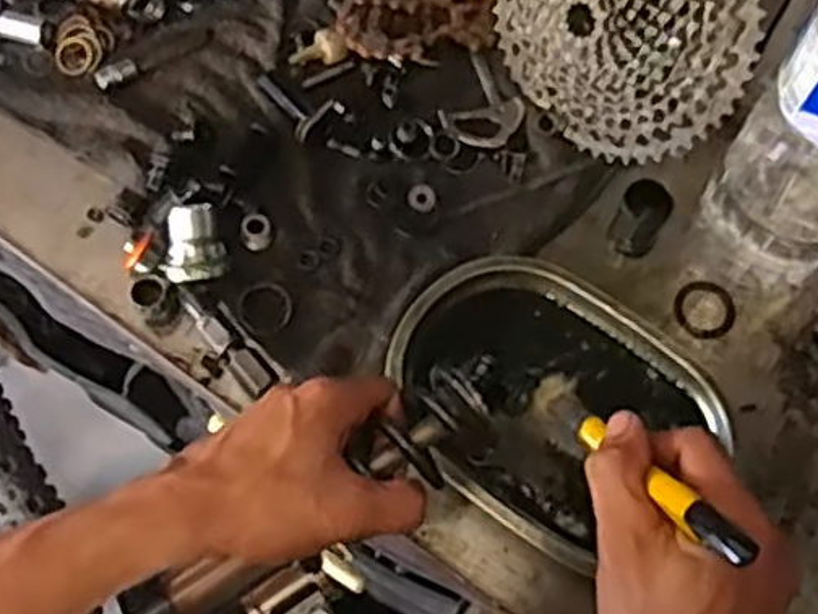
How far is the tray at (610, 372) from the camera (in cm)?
62.3
